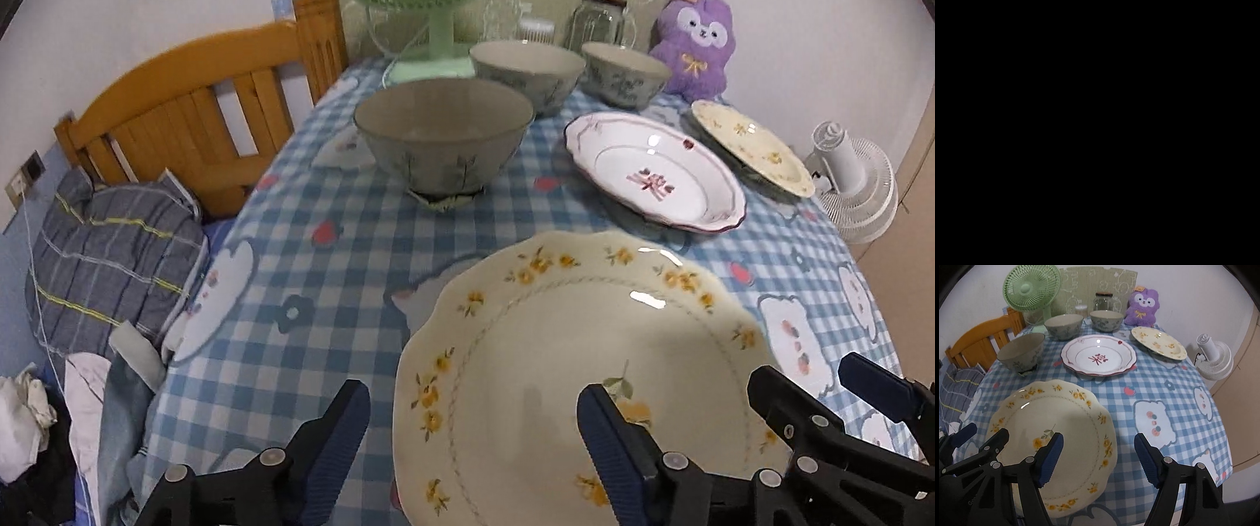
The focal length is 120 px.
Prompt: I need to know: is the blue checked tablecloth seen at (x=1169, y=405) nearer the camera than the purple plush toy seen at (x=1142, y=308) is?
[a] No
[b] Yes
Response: b

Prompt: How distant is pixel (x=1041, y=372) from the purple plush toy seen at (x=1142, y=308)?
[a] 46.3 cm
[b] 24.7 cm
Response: a

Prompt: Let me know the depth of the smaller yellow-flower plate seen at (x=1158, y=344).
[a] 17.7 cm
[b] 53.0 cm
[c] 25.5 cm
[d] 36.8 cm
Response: d

